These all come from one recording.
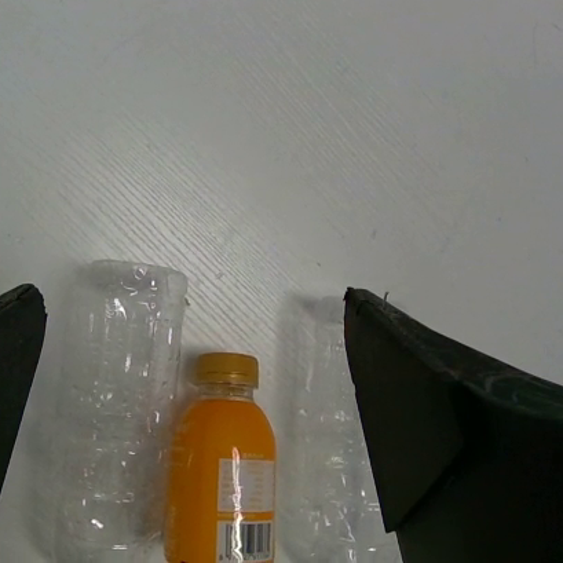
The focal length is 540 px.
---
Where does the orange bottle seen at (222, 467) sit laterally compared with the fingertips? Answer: 11 millimetres right
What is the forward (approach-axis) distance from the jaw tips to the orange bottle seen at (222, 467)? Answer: 8 millimetres
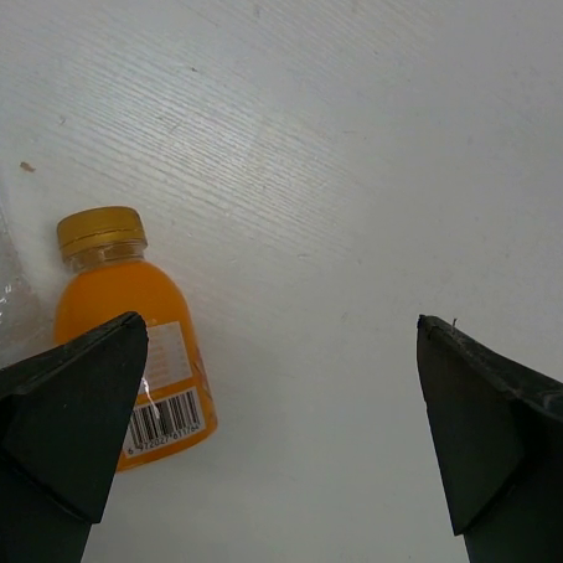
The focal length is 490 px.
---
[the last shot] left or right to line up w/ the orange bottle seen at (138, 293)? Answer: left
